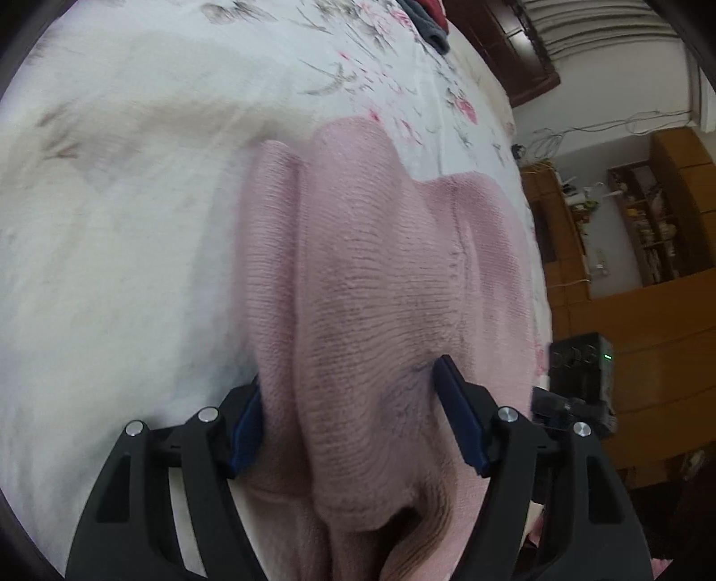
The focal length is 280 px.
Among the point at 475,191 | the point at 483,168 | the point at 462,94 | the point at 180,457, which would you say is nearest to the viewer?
the point at 180,457

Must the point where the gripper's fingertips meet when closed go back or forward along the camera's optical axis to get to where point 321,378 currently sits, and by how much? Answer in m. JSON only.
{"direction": "back", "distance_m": 0.050}

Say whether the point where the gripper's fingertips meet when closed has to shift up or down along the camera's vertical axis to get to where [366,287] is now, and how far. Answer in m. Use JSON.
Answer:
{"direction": "up", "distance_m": 0.036}

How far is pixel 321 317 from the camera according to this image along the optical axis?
85 millimetres

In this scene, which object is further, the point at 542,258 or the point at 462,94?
the point at 542,258

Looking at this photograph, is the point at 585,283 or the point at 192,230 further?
the point at 585,283

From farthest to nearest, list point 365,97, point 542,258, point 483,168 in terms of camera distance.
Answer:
point 542,258 → point 483,168 → point 365,97

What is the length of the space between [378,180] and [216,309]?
0.248ft

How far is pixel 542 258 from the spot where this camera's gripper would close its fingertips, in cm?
195.8

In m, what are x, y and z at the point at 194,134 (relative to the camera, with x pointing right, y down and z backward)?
(-0.064, -0.061, -0.078)

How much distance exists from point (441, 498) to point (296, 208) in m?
0.135

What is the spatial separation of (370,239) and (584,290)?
189.8cm

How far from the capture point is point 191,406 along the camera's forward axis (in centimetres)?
7.0

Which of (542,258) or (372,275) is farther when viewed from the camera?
(542,258)

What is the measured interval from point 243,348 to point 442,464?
9.5cm

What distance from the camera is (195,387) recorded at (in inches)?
2.85

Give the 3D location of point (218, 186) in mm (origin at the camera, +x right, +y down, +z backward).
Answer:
(-53, -40, -87)

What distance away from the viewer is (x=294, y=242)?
9.9 centimetres

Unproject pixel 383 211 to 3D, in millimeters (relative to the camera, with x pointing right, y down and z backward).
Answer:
(9, -31, -100)

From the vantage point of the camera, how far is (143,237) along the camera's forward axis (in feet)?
0.211

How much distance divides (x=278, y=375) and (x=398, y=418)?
0.154ft

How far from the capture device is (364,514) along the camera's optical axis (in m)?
0.073

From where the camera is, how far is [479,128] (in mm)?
515

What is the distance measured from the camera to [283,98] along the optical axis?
0.115 metres

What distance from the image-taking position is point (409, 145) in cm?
22.4

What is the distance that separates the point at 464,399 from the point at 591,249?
259.9cm

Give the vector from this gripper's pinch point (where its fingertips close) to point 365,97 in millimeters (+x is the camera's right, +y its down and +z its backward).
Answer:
(5, -194, -52)
